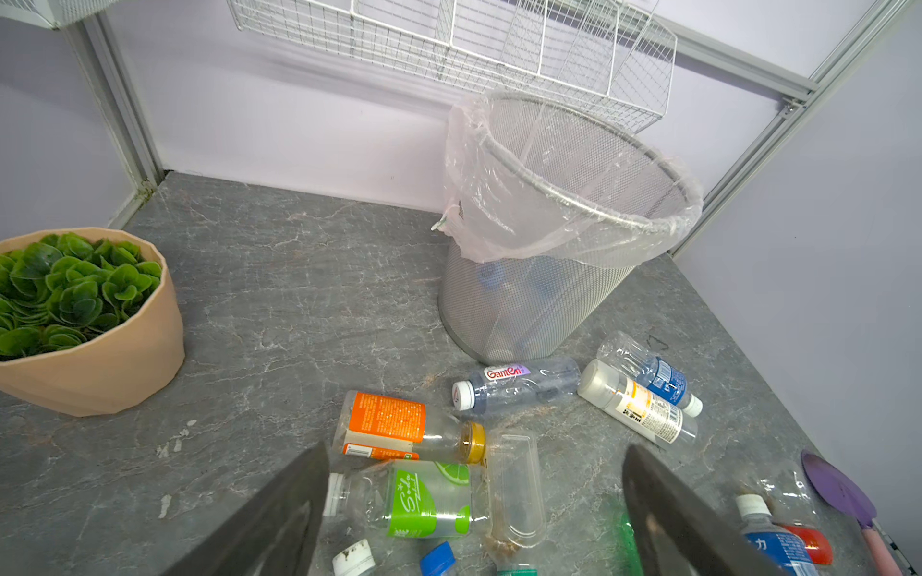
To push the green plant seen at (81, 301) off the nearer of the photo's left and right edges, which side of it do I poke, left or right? Right.
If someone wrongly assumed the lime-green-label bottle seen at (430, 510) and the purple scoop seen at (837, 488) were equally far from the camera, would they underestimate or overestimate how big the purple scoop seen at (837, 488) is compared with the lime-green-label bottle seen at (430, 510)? Underestimate.
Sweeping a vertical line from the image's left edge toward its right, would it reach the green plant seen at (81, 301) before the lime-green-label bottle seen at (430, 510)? Yes.
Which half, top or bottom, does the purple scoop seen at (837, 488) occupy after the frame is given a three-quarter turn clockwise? Top.
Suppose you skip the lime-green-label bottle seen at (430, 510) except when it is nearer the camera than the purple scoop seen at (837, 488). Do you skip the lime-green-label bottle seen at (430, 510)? No.
